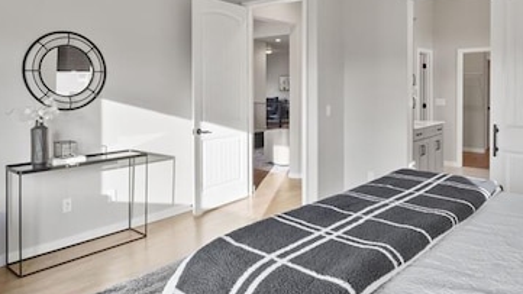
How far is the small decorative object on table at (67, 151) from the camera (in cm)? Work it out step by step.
Edges: (52, 157), (86, 157)
Real size: about 27.3 cm
Size in the image = 86 - 52 = 34 px
Focal length: about 420 px
Depth = focal length * real size / size in the image = 420 * 27.3 / 34 = 337.2 cm
